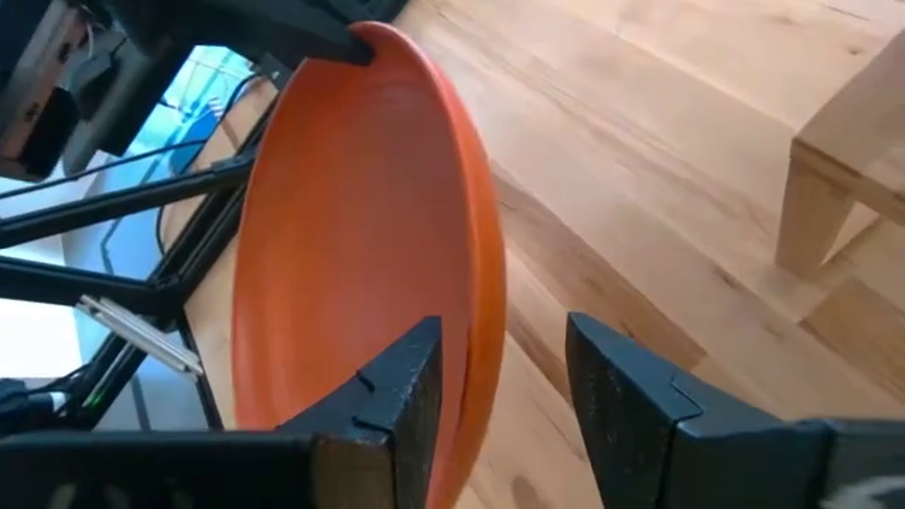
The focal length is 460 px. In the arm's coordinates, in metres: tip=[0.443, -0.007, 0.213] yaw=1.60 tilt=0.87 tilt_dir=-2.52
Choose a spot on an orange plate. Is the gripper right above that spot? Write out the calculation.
Orange plate: pixel (372, 242)
Spot straight below the gripper: (505, 334)
Error right in the picture ≈ -0.076 m
Error up in the picture ≈ 0.048 m
Picture right, in the arm's axes = (cos(yaw), sin(yaw)) = (cos(1.60), sin(1.60)) = (-0.029, 1.000)
Picture up, in the arm's axes = (-sin(yaw), cos(yaw)) = (-1.000, -0.029)
Move = error right × picture right + error up × picture up = -0.076 × (-0.029, 1.000) + 0.048 × (-1.000, -0.029) = (-0.046, -0.077) m
Goal = tip + move = (0.443, -0.007) + (-0.046, -0.077) = (0.397, -0.084) m
Length of the move = √((-0.046)² + (-0.077)²) = 0.090 m
Lined up (within 0.02 m)? 0.090 ≥ 0.02, so no
